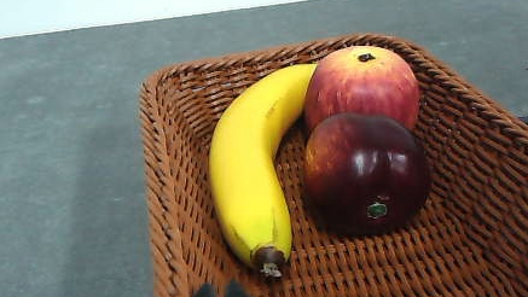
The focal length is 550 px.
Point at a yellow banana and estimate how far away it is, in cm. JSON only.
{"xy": [249, 167], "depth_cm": 29.2}
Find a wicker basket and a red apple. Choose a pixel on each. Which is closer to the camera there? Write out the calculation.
Wicker basket: at (503, 239), depth ≈ 27.2 cm
Red apple: at (363, 85), depth ≈ 31.6 cm
Comparison: 27.2 < 31.6
Closer to the camera: wicker basket
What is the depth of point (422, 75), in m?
0.35
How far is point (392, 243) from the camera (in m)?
0.29
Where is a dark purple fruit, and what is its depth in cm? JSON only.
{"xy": [365, 172], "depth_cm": 27.1}
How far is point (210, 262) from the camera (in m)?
0.26
